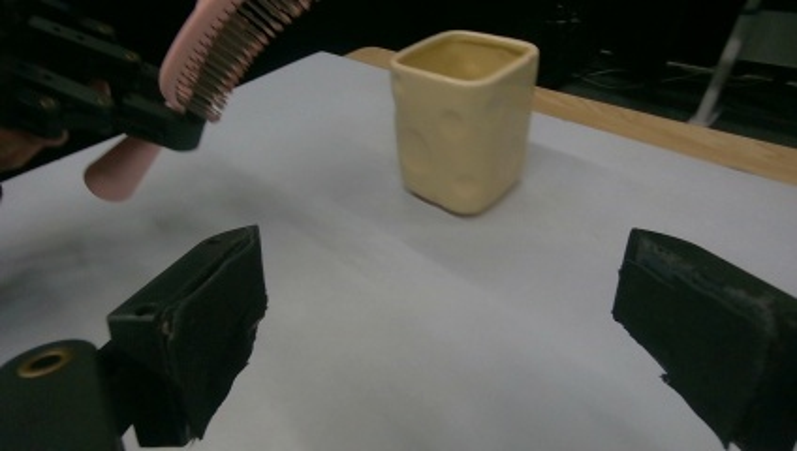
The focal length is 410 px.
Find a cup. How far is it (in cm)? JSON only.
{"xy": [463, 119], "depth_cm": 25.8}
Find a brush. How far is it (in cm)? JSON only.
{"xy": [226, 47], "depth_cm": 18.5}
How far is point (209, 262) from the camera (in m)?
0.073
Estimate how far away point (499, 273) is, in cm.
27.6
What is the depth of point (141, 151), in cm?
24.9
